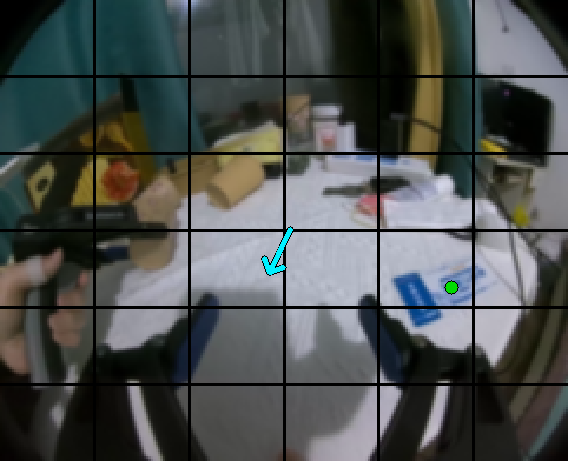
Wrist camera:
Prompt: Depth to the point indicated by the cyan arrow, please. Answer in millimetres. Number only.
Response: 216

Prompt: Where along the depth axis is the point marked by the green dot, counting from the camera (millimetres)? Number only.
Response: 157

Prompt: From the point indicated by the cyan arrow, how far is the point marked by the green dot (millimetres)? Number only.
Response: 181

